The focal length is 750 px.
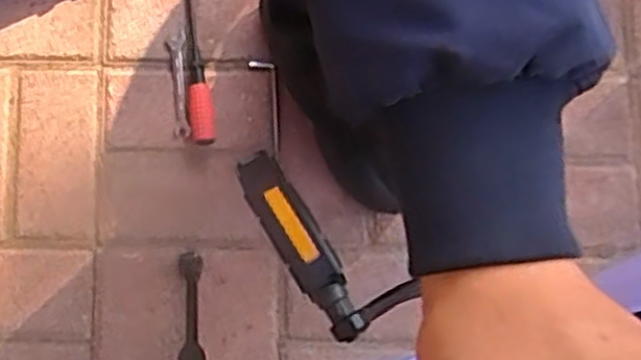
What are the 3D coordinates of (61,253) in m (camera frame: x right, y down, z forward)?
(-0.285, 0.082, 0.802)

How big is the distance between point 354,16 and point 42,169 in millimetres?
617

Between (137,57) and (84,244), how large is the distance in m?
0.217

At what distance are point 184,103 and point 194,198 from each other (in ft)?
0.348

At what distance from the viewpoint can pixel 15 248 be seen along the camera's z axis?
794 mm

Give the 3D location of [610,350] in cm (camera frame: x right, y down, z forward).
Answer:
(7.8, 4.6, 23.8)

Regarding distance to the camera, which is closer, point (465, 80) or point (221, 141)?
point (465, 80)

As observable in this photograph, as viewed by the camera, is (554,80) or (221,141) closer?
(554,80)

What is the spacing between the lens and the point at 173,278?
0.816 m

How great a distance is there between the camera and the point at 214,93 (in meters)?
0.840

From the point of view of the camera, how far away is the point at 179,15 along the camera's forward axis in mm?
828

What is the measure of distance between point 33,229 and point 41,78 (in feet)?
0.553

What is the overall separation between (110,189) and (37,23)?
208 mm

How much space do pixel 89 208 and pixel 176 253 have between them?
109 mm

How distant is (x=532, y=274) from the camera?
0.846 ft

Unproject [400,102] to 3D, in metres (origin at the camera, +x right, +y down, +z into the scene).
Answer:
(0.027, -0.028, 0.275)

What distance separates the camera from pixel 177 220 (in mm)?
823

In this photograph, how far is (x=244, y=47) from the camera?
0.843 meters

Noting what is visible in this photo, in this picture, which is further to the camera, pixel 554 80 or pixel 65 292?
pixel 65 292

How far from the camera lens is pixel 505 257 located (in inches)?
10.68

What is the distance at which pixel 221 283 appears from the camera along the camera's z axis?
0.825 meters
